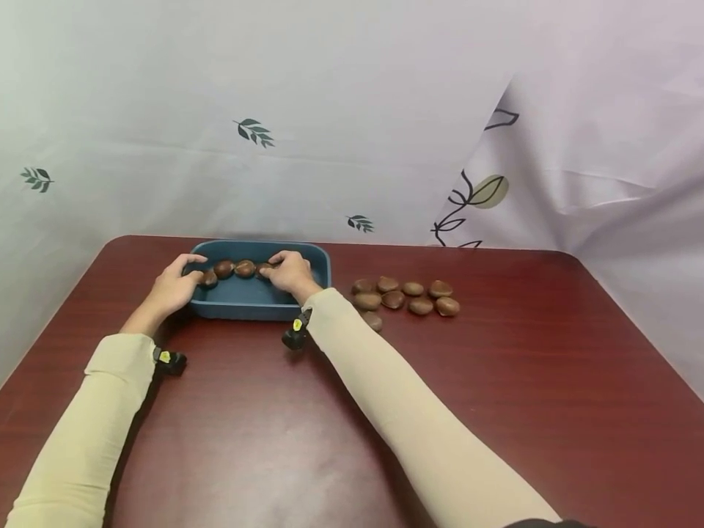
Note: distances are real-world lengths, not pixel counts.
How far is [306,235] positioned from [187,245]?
0.248m

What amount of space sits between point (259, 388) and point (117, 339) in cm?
20.0

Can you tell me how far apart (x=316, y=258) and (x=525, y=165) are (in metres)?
0.404

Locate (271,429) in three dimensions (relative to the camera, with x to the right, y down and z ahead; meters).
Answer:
(-0.104, 0.237, 0.426)

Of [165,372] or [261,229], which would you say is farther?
[261,229]

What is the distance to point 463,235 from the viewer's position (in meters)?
0.746

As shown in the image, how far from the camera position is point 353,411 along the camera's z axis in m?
0.465

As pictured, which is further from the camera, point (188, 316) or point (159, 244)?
point (159, 244)

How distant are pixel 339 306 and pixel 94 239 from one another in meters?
0.494

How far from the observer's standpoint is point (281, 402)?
0.457 meters

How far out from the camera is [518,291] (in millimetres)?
688

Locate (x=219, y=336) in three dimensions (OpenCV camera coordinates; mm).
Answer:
(-210, 127, 517)

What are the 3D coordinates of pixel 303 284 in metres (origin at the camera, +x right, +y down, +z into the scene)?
(-0.073, 0.034, 0.501)

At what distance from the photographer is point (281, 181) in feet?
1.944

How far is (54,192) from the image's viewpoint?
1.547 ft

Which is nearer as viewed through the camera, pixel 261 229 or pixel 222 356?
pixel 222 356

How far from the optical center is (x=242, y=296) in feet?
1.905

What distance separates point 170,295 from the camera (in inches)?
18.05

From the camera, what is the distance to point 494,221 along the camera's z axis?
2.350ft

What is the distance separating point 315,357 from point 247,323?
0.416ft

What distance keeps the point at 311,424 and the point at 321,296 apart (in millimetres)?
187
